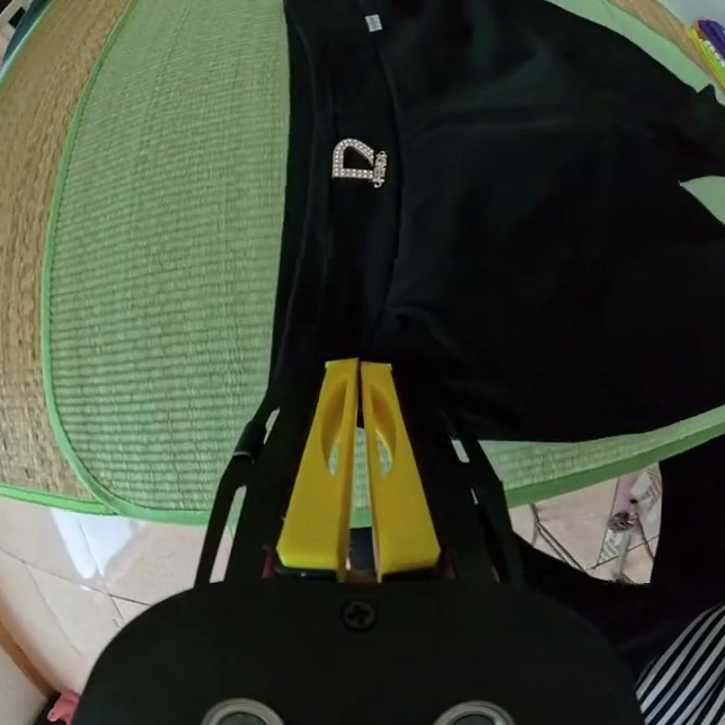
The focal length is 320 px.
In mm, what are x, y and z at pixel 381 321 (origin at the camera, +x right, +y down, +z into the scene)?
(11, -24, 189)

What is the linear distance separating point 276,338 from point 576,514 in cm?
108.1

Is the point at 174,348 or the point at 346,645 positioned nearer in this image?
the point at 346,645

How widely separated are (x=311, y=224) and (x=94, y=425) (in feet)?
0.714

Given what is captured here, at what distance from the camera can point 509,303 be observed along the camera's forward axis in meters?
0.192

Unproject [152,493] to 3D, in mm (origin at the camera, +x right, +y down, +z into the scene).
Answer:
(-155, 94, 191)

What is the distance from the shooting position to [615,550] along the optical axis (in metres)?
0.821

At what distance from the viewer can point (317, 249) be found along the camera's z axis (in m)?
0.187

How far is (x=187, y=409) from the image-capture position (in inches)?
7.57

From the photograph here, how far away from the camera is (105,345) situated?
0.187 m

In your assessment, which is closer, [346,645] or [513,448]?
[346,645]

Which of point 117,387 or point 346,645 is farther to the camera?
point 117,387

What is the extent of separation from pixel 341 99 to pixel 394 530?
0.862ft

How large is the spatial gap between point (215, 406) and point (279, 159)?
17.4 cm

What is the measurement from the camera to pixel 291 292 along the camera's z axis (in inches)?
7.32

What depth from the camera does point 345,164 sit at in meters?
0.189

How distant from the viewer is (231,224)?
0.191m

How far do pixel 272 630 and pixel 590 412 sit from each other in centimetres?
23.4

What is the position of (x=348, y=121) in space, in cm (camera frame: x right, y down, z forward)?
(-0.9, -17.1, 18.9)

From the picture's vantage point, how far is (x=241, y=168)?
0.625ft

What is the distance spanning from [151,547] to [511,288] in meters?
1.091
